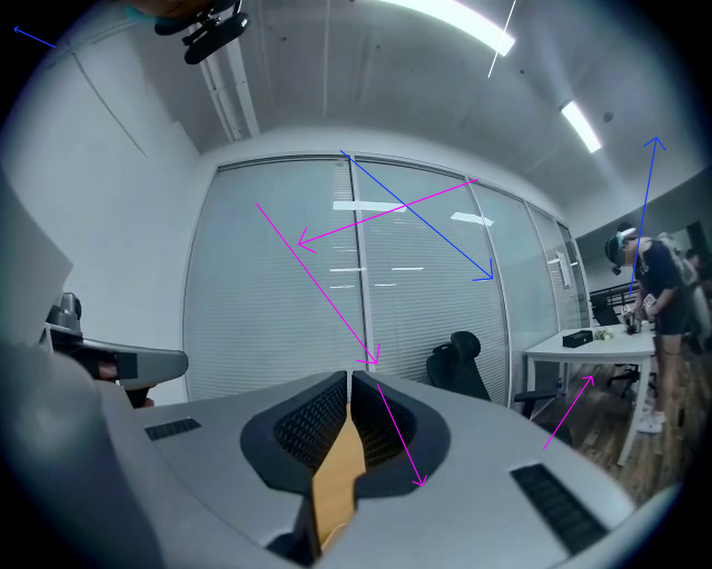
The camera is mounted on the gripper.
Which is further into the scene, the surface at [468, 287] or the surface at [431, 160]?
surface at [431, 160]
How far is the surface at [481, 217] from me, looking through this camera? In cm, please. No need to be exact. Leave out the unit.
118
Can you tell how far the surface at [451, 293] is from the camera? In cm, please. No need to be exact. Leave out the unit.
98
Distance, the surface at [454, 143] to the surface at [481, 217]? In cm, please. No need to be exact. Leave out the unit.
105
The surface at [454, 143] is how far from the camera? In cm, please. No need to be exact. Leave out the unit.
139
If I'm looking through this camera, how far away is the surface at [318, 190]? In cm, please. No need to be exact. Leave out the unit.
101
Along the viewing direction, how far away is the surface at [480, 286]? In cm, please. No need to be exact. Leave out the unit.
103
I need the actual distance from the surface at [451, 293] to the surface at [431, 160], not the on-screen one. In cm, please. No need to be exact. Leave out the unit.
123
